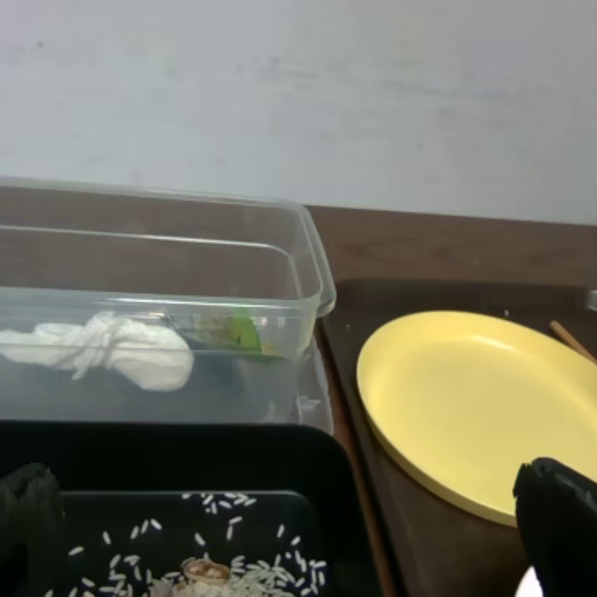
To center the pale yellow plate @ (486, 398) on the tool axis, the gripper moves 137 mm right and 150 mm down.
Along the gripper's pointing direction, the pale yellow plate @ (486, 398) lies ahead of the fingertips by 228 mm.
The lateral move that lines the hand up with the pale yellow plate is 137 mm right.
